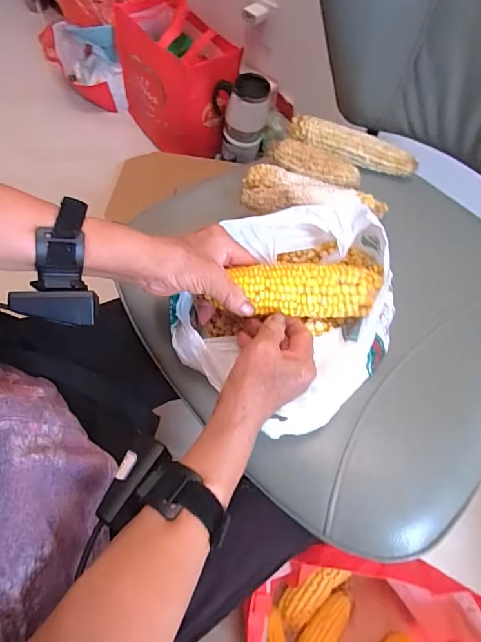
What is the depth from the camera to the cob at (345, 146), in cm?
57.3
